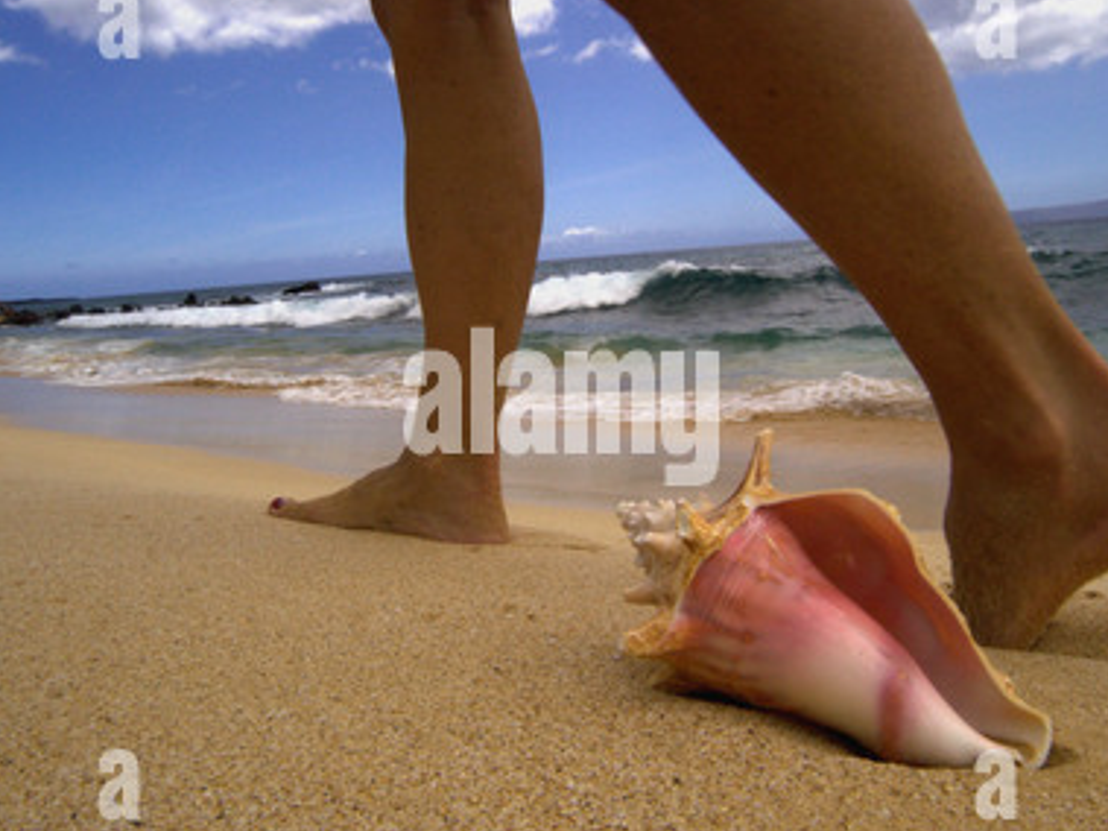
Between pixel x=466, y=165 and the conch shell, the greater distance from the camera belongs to pixel x=466, y=165.
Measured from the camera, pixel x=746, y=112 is 0.492 m away.
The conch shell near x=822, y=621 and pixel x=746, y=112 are 0.202 m apart.
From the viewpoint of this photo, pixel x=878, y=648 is 0.471 m away.
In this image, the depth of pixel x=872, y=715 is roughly 0.466 m.
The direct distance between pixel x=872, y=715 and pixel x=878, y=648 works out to 0.025 m.
